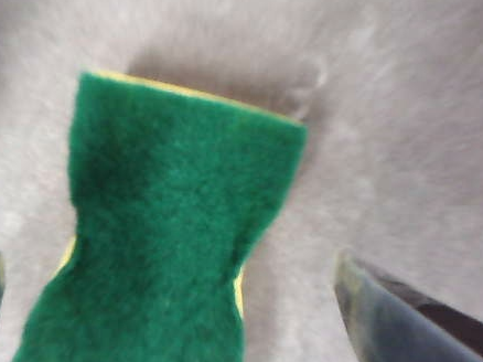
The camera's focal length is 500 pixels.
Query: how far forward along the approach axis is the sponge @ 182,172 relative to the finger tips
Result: Roughly 8 mm ahead of the tips.
